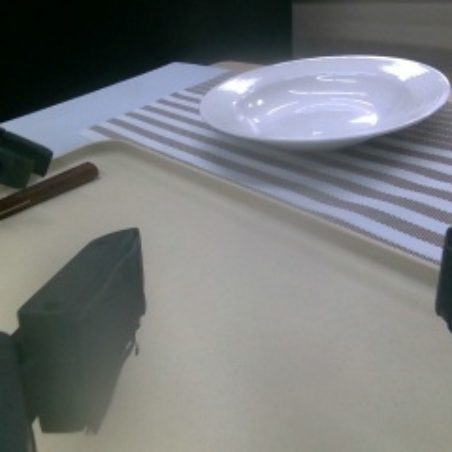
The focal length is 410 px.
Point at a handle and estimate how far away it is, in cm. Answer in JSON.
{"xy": [83, 174], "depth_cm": 33.1}
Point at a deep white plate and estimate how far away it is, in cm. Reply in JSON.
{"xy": [317, 104], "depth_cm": 40.1}
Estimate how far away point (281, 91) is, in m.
0.419
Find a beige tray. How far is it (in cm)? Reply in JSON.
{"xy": [302, 358], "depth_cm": 17.4}
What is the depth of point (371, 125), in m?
0.350
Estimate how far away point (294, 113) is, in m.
0.389
